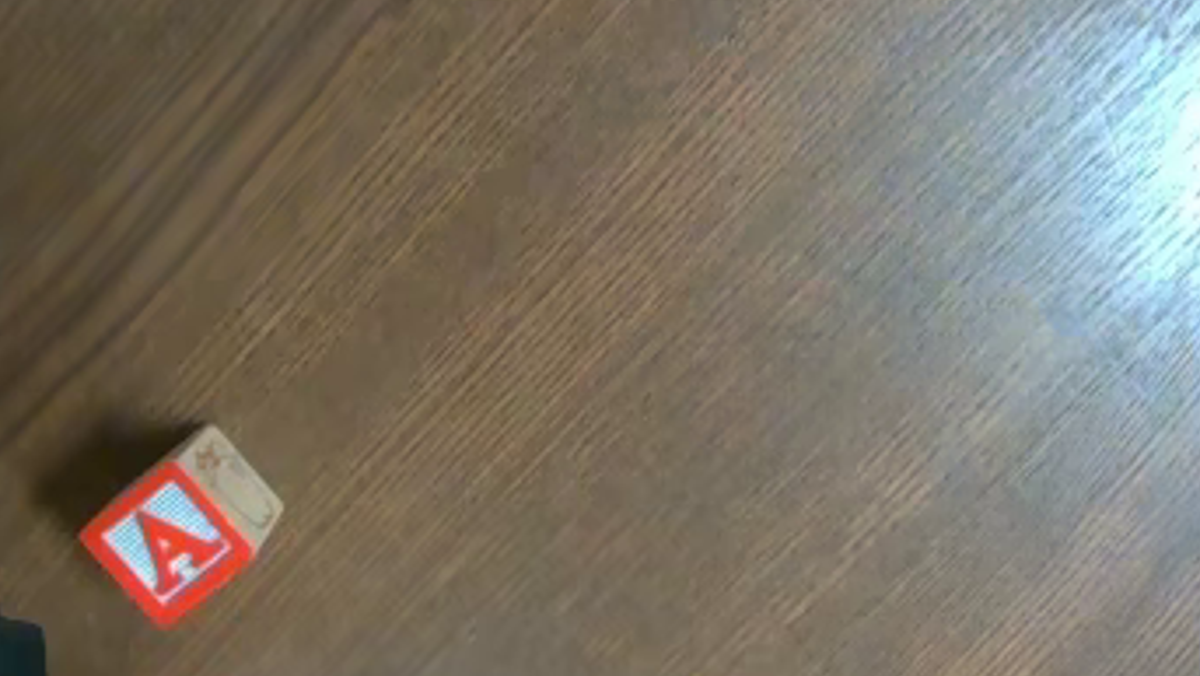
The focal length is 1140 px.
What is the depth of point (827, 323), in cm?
29.1
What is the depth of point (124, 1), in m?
0.277
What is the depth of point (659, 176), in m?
0.285
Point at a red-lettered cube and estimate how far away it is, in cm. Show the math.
Location: (183, 523)
Opposite edges: (145, 478), (229, 577)
Apparent size = √((229 − 145)² + (577 − 478)²) = 130 px
Actual size ≈ 3.0 cm
Distance = focal length × actual size / apparent size = 1140 × 3.0 / 130 = 26.3 cm
